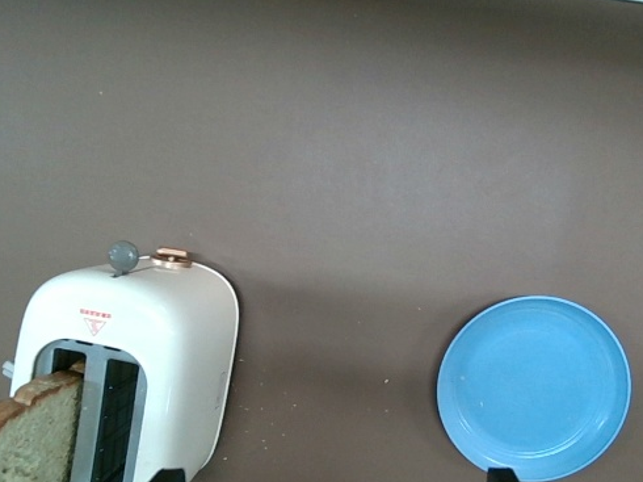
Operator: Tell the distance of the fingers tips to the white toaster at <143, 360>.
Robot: 267 millimetres
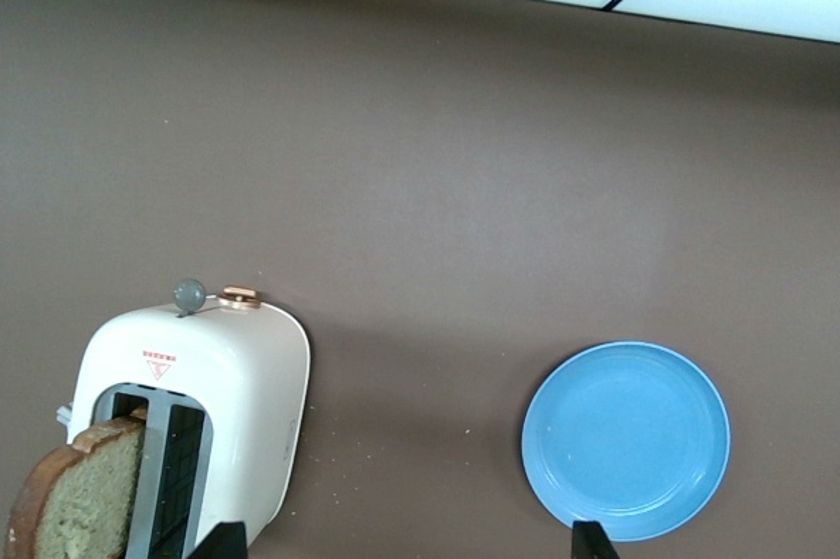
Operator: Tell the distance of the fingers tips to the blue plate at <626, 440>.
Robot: 426 millimetres
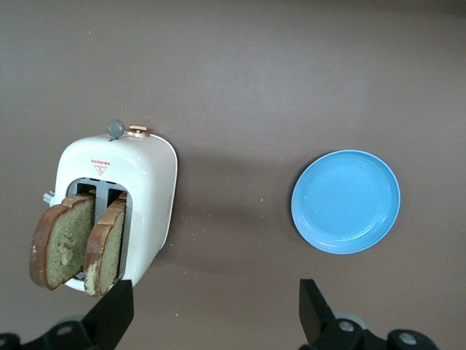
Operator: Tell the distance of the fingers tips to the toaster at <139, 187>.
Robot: 238 millimetres
